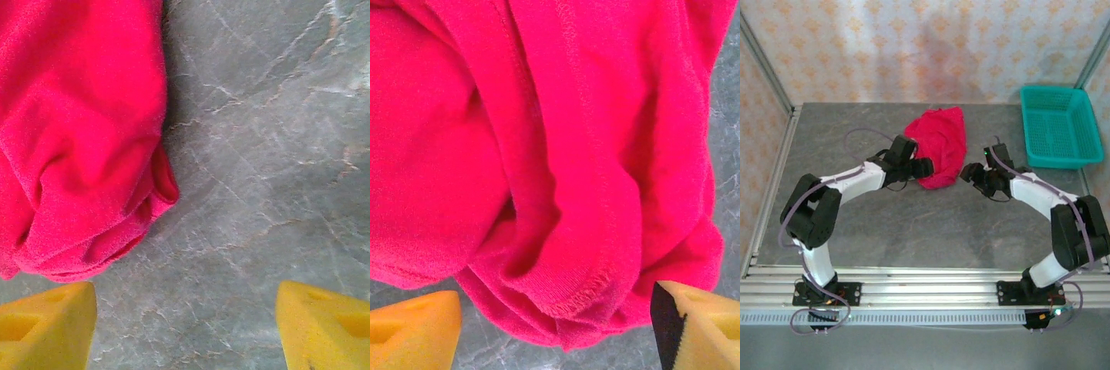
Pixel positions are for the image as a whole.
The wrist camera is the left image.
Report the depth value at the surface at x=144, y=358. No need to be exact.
21 centimeters.
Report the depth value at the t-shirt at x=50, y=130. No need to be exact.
14 centimeters.
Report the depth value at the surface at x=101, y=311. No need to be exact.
23 centimeters.
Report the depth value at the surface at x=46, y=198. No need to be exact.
14 centimeters.
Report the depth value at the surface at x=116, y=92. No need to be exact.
15 centimeters.
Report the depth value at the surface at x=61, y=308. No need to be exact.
7 centimeters.
